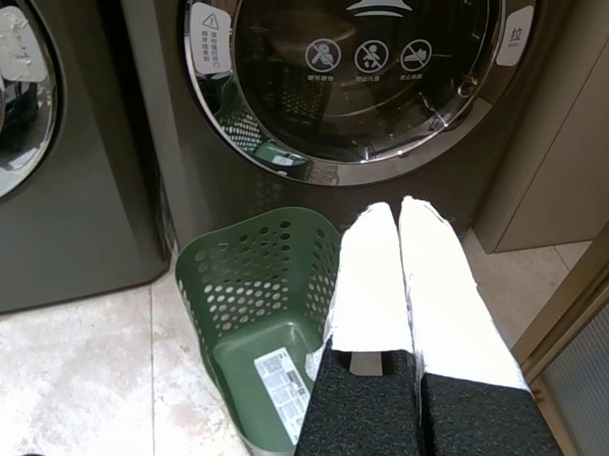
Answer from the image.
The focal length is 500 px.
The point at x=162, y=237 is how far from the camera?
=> 1.069 m.
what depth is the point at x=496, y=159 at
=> 0.967 m.
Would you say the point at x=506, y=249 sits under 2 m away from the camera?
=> Yes.
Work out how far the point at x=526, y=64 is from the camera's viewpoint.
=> 0.803 m.
